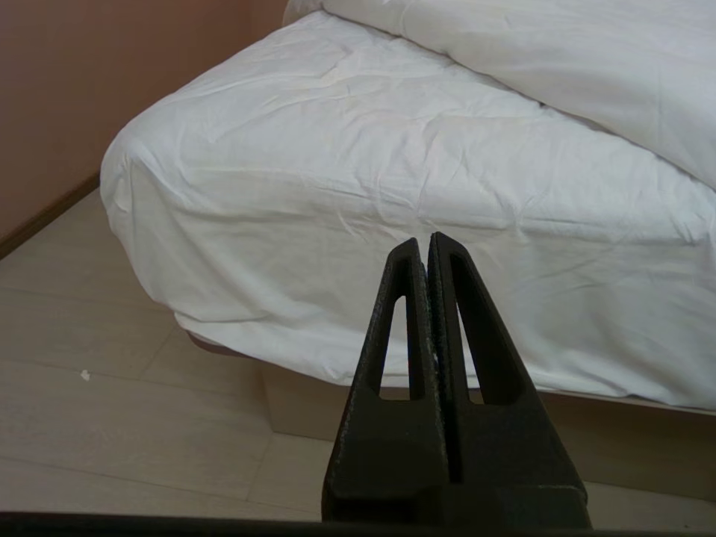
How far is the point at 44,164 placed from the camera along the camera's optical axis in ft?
4.646

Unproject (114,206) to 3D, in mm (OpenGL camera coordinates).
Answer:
(-293, 75, -602)

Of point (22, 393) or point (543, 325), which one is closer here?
point (543, 325)

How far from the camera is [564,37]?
64.4cm

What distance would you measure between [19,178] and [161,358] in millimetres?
724

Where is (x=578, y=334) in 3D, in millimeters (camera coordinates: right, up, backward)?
(251, -76, -542)

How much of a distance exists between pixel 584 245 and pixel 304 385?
0.482 metres

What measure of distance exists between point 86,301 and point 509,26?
106.7cm

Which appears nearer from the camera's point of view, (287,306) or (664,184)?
(664,184)

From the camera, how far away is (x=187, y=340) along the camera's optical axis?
106.2 cm

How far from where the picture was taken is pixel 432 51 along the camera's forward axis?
84.2 centimetres

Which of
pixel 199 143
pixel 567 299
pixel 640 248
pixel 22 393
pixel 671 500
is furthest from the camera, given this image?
pixel 22 393

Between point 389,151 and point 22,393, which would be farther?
point 22,393

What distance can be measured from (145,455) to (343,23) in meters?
0.922

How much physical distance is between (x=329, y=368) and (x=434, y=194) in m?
0.249

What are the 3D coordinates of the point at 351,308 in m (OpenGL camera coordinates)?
(-0.008, -0.049, -0.596)

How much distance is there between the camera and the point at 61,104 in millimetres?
1450

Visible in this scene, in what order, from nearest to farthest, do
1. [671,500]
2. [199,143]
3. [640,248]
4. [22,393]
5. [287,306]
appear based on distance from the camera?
[640,248] < [199,143] < [287,306] < [671,500] < [22,393]

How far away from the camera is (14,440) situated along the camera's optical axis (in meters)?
0.880

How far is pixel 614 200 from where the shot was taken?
1.553 ft

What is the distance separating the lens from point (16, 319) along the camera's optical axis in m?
1.127

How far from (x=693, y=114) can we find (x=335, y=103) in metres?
0.401

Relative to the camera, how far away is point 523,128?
0.570 m
